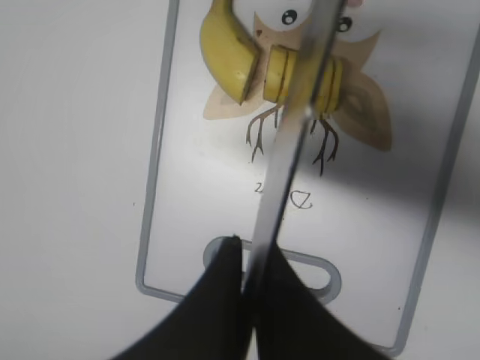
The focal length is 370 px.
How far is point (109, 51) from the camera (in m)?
0.29
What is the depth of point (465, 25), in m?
0.25
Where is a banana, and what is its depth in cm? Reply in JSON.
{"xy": [230, 52], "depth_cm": 23.9}
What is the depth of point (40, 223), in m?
0.33
